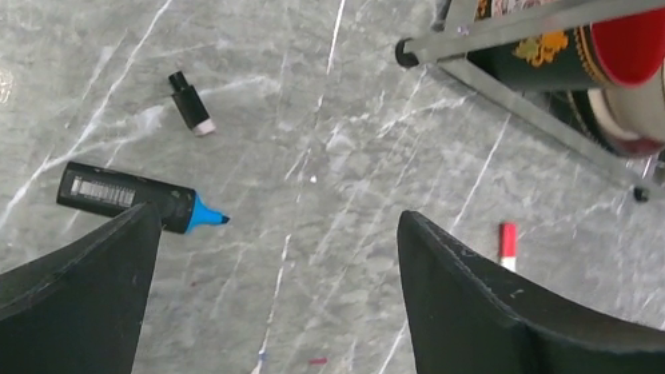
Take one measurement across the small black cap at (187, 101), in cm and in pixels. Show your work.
Actual span ≈ 4.0 cm
Opposite edges: (173, 73), (205, 134)
Span in pixels = √((205 - 173)² + (134 - 73)²) = 69 px
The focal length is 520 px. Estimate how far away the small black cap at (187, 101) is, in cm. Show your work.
Distance = focal length · actual span / span in pixels = 520 · 4.0 / 69 = 30.1 cm
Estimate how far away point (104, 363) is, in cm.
11.0
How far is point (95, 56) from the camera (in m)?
0.296
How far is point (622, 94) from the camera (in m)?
0.459
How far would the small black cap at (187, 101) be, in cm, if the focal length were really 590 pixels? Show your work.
Distance = focal length · actual span / span in pixels = 590 · 4.0 / 69 = 34.2 cm
